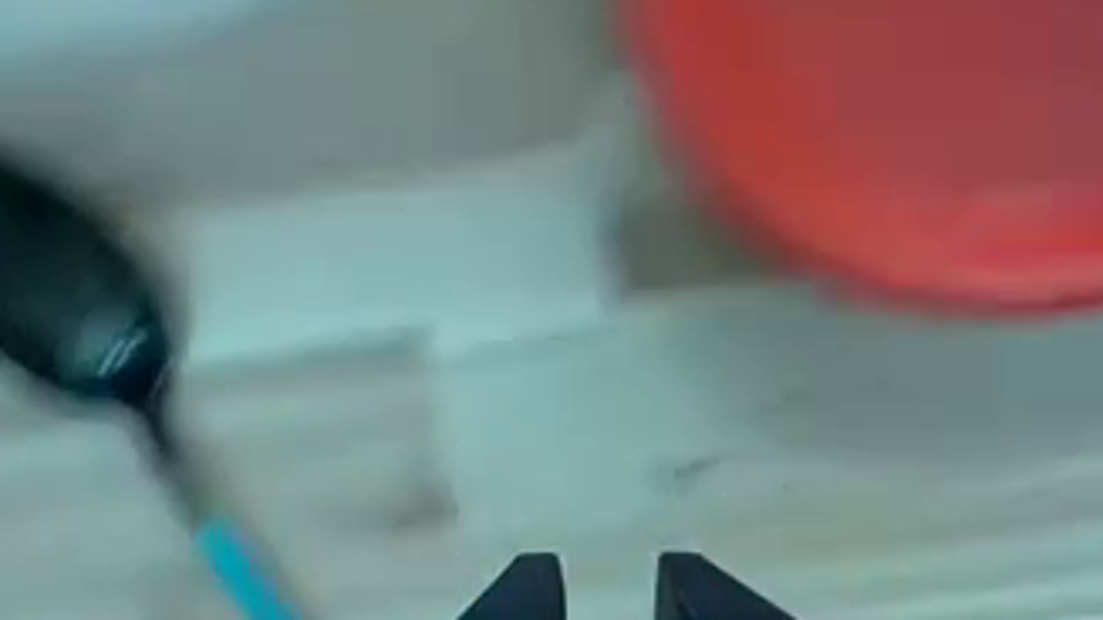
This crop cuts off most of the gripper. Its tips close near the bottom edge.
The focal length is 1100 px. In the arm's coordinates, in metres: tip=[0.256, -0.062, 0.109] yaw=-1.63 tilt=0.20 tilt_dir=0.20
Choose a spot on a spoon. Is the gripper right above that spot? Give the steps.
Spoon: pixel (45, 284)
Spot straight below the gripper: (602, 417)
Error right in the picture ≈ -0.114 m
Error up in the picture ≈ 0.029 m
Picture right, in the arm's axes = (cos(yaw), sin(yaw)) = (cos(-1.63), sin(-1.63)) = (-0.059, -0.998)
Picture up, in the arm's axes = (-sin(yaw), cos(yaw)) = (0.998, -0.059)
Move = error right · picture right + error up · picture up = -0.114 · (-0.059, -0.998) + 0.029 · (0.998, -0.059) = (0.036, 0.112) m
Goal = tip + move = (0.256, -0.062) + (0.036, 0.112) = (0.292, 0.050) m
Length of the move = √(0.036² + 0.112²) = 0.118 m
Lined up (within 0.02 m)? 0.118 ≥ 0.02, so no
